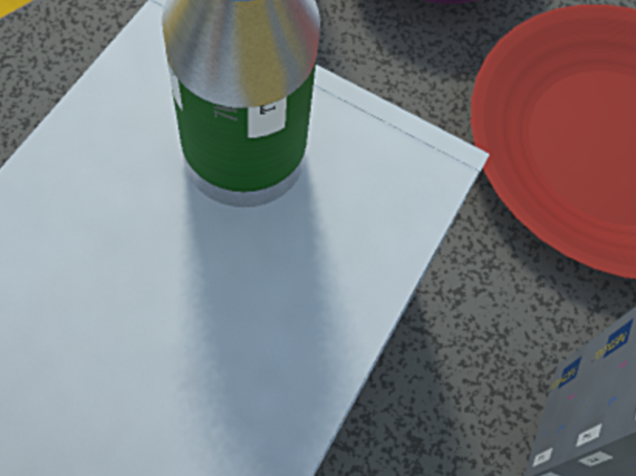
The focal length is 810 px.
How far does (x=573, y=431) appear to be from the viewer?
17.06 inches

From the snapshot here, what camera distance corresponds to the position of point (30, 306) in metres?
0.327

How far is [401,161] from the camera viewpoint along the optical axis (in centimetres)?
36.5

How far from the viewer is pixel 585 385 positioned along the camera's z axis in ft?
1.461

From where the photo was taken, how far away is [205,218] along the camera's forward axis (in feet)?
1.140

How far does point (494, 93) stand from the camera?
586mm

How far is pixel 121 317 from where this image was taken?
32.8 centimetres

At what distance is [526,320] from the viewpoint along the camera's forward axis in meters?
0.537
